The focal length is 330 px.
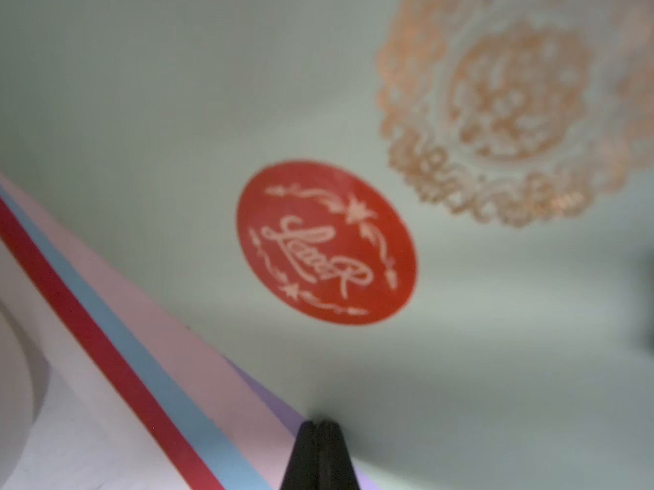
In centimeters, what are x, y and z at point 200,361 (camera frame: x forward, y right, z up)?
(9.3, -3.6, -3.1)

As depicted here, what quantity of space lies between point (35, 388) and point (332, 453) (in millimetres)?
86

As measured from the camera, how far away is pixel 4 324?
0.083 meters

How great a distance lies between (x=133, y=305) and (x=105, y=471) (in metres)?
0.053

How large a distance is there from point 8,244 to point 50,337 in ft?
0.082

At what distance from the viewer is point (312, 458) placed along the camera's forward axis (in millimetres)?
77

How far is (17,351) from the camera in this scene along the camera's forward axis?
83 millimetres

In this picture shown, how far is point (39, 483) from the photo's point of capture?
3.95 inches

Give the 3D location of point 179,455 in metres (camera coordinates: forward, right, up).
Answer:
(0.099, -0.045, -0.060)

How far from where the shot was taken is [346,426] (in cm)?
9.3

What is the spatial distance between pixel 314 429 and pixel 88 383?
0.215ft

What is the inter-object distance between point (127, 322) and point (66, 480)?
5.6cm

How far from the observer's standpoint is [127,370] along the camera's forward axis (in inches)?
3.65

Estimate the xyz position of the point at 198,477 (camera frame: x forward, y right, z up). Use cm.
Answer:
(10.0, -4.0, -6.7)

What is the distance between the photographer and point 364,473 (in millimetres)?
95

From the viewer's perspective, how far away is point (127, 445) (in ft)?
0.321

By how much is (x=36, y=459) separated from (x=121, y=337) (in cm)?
4.9

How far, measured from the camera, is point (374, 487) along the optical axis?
9.6 centimetres
